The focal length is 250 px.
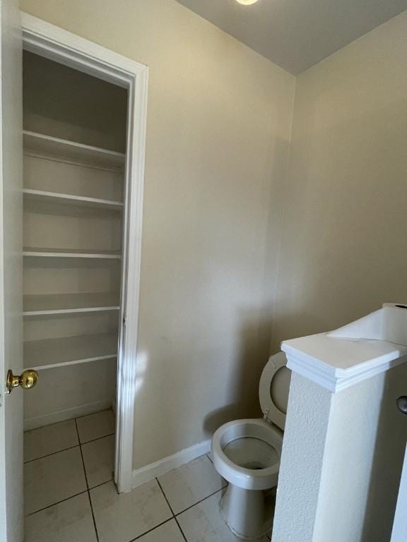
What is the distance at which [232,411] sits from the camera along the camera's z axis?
1.73 m

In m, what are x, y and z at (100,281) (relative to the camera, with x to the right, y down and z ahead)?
(-0.78, 0.08, 1.85)

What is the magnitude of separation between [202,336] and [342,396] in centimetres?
103

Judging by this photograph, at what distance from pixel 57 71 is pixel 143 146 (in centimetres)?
98

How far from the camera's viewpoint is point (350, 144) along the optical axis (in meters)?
1.35

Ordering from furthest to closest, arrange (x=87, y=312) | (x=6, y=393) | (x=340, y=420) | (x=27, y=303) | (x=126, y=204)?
(x=87, y=312), (x=27, y=303), (x=126, y=204), (x=6, y=393), (x=340, y=420)

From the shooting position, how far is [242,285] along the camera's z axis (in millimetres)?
1623

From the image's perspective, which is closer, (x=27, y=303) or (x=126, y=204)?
(x=126, y=204)

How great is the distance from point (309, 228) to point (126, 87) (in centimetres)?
127

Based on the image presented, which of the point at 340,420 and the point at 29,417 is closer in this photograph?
the point at 340,420

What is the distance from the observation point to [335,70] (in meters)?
1.42

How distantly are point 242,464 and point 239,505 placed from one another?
0.54 feet

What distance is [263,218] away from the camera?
5.41 feet

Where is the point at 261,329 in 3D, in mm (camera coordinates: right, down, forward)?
(412, 422, 1757)

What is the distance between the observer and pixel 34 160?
1.54m

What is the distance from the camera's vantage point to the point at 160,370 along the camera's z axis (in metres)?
1.40

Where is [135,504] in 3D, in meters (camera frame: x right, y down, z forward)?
(-0.36, 1.24, 1.30)

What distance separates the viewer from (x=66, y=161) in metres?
1.62

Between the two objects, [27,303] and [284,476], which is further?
[27,303]

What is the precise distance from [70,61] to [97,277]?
1.25m

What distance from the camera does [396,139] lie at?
1.19 metres

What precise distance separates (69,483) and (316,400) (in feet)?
5.27

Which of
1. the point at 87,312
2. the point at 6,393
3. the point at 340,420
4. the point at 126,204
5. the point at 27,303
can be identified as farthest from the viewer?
the point at 87,312
